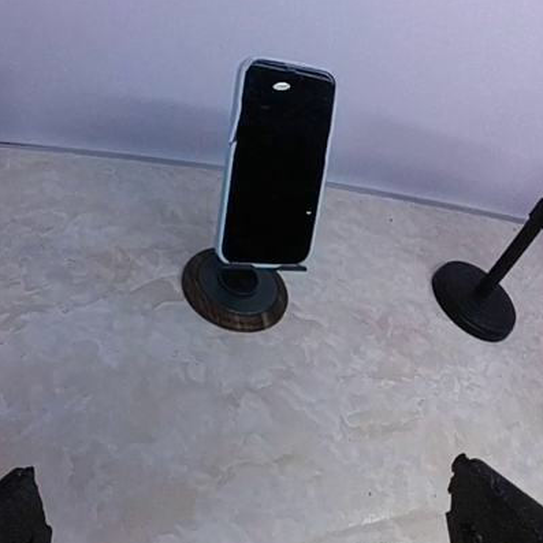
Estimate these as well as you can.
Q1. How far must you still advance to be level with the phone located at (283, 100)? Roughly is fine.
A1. About 0.27 m, forward only.

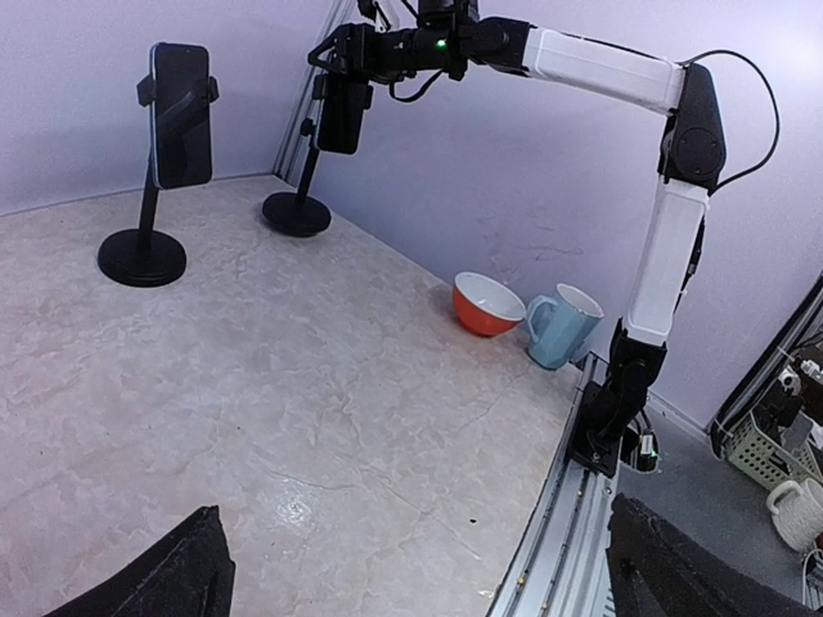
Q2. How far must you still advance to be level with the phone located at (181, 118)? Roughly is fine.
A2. About 0.35 m, forward only.

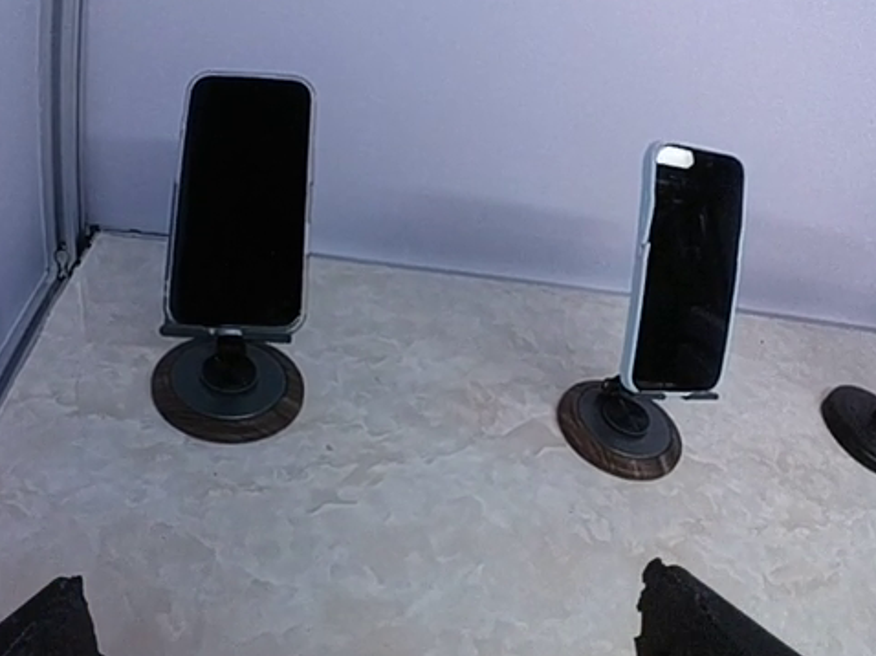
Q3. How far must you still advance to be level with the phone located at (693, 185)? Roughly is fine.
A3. About 0.27 m, forward only.

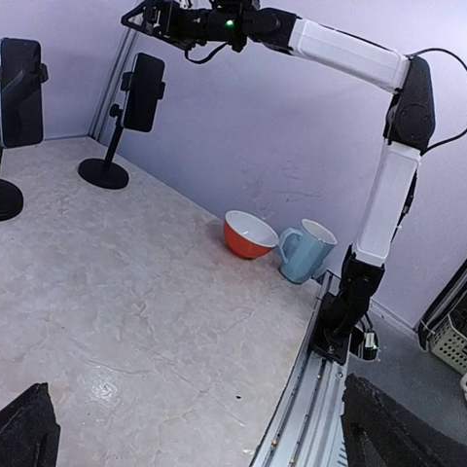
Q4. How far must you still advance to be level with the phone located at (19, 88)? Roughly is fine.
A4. About 0.36 m, forward only.

